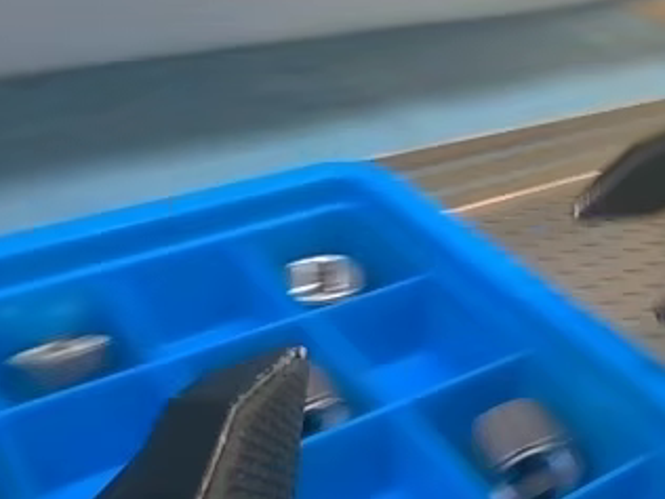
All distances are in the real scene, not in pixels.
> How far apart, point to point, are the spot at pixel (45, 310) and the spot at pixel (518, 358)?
Approximately 16.5 centimetres.
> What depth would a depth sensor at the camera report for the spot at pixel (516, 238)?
The depth is 41.3 centimetres.
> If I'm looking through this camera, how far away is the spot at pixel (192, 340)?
That's 33.1 centimetres.
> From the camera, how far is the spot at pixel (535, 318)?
Depth: 26.4 centimetres.
